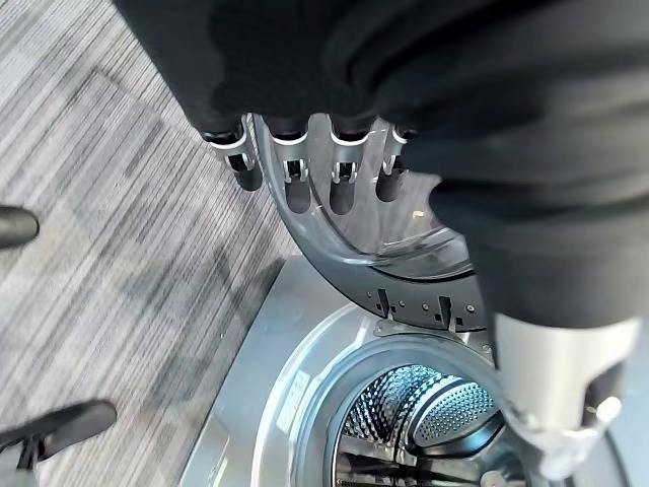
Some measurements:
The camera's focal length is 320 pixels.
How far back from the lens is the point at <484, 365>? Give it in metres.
approximately 0.343 metres
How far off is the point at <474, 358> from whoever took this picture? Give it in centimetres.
approximately 35.0 centimetres
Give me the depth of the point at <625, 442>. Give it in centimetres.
approximately 25.1 centimetres
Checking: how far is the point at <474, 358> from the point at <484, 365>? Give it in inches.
approximately 0.5 inches
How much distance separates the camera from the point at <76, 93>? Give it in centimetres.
approximately 48.1 centimetres
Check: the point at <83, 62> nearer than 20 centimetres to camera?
no
